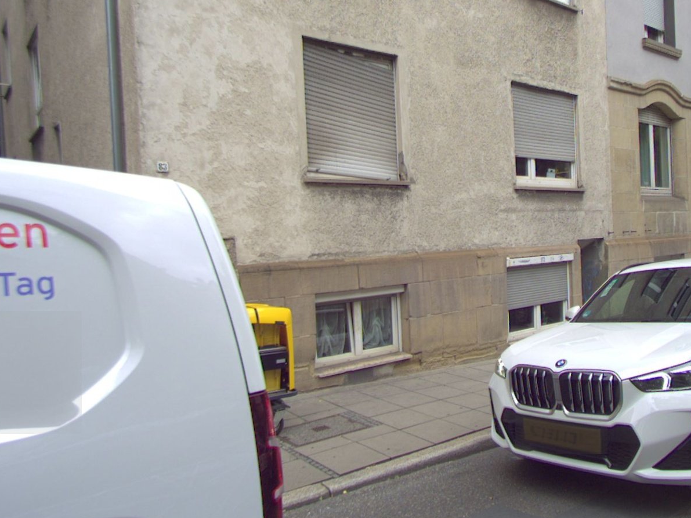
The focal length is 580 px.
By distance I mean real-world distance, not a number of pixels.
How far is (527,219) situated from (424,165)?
2347mm

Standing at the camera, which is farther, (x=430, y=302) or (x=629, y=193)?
(x=629, y=193)

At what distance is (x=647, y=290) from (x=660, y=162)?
8748mm

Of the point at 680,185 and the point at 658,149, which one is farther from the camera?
the point at 658,149

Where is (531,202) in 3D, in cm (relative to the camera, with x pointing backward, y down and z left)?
(-928, -90, -313)

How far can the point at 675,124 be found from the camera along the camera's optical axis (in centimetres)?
1250

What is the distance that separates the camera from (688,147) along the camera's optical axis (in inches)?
490

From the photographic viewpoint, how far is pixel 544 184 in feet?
30.8

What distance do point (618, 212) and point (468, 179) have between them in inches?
166

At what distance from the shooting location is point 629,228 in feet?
36.0

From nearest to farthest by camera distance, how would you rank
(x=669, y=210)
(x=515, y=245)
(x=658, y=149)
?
1. (x=515, y=245)
2. (x=669, y=210)
3. (x=658, y=149)

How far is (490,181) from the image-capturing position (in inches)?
344

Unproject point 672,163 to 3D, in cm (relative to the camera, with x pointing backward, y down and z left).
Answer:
(-1256, -211, -759)

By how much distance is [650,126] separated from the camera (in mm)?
12043

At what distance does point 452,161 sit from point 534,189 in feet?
6.30

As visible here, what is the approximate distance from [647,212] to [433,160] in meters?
6.05

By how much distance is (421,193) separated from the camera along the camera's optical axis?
26.2ft

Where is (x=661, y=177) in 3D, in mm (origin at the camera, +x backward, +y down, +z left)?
(-12487, -1789, -7264)

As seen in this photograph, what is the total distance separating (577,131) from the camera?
10.2m

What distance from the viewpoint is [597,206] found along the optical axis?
1034 centimetres

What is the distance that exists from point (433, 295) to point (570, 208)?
360cm

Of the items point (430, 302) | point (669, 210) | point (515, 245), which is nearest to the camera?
point (430, 302)

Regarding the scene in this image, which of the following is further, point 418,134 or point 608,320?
point 418,134
